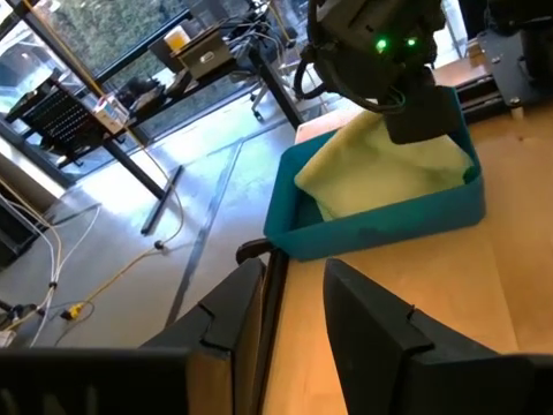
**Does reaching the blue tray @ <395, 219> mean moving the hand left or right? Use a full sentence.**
The blue tray @ <395, 219> lies to the gripper's right.

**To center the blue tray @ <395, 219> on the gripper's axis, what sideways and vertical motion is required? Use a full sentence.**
The alignment correction needed for the blue tray @ <395, 219> in the gripper frame is 0.136 metres to the right and 0.092 metres down.

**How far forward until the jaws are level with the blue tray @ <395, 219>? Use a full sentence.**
The forward offset of the blue tray @ <395, 219> from the gripper's fingertips along the gripper's pointing direction is 0.284 metres.

